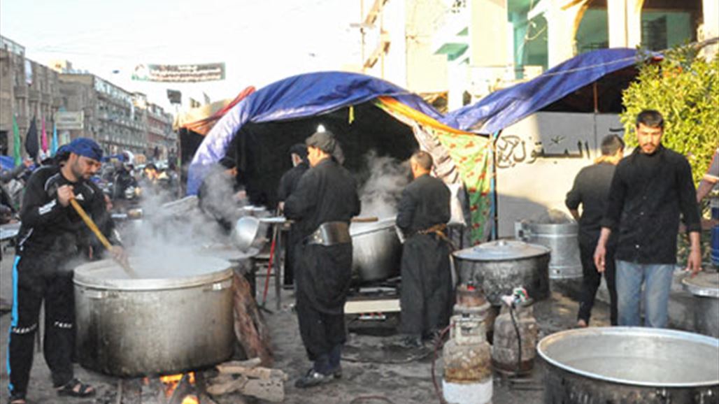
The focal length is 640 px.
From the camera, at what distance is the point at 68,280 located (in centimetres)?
468

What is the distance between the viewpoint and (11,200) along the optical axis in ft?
37.3

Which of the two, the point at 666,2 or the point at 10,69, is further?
the point at 10,69

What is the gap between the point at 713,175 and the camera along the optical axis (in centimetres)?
525

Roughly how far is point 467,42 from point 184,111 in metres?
14.4

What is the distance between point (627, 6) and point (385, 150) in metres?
6.30

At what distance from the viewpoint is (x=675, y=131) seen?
641 centimetres

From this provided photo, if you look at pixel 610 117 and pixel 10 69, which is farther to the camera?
pixel 10 69

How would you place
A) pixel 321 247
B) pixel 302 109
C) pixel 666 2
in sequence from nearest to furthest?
pixel 321 247 → pixel 302 109 → pixel 666 2

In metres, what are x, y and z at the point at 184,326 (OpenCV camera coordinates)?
(-1.01, 0.72, 3.70)

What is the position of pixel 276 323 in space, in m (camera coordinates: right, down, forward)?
(-0.96, 1.40, 7.40)

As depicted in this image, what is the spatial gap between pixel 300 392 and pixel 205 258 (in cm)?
134

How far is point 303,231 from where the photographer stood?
5.29 meters

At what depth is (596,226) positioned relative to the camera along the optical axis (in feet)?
20.0

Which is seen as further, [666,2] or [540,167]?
[666,2]

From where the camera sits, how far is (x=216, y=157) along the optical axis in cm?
1006

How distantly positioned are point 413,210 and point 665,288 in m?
2.54

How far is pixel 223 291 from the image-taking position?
3.91 metres

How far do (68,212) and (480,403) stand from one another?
3.25 meters

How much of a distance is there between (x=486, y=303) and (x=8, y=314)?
615 centimetres

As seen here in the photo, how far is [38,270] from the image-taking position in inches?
177

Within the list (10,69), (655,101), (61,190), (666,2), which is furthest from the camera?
(10,69)

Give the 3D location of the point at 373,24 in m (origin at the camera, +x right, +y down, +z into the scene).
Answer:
(0.85, -10.55, 37.94)
